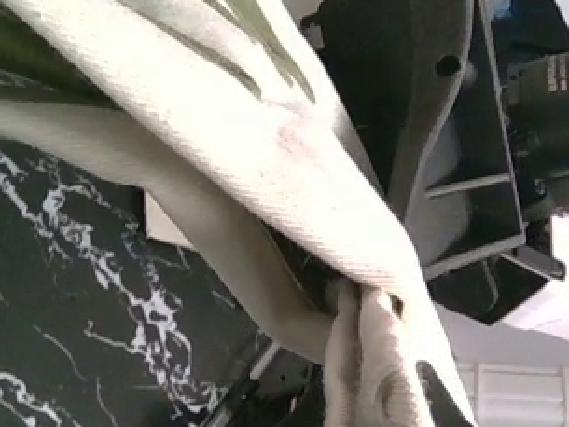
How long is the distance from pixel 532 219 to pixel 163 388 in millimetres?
348

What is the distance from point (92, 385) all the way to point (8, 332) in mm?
70

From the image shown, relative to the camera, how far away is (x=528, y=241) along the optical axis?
0.381 meters

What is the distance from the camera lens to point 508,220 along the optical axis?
0.245 m

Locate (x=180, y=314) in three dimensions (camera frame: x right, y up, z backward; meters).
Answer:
(-0.087, -0.086, -0.631)

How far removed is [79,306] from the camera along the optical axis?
1.858ft

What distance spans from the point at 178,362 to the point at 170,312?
43 mm

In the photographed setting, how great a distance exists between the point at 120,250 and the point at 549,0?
0.436 m

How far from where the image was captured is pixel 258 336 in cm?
68.6

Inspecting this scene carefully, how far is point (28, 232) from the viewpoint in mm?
561

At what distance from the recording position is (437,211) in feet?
0.716

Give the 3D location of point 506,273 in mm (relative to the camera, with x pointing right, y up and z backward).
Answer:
(116, -31, -372)

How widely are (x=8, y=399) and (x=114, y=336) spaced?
9.7cm

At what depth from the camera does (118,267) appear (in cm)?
60.5

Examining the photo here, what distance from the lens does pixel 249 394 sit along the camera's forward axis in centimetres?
64.5

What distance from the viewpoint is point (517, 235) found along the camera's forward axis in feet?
0.791

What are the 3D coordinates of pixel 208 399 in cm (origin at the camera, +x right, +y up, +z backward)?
(-6.3, -15.6, -61.4)
